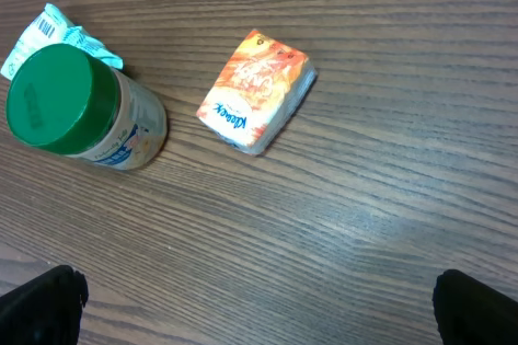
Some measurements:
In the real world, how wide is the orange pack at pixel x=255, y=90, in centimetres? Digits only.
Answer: 5.7
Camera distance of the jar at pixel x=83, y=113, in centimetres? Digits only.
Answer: 20.2
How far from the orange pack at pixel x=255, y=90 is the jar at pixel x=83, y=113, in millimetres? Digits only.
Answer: 104
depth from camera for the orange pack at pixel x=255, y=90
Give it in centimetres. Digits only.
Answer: 23.5
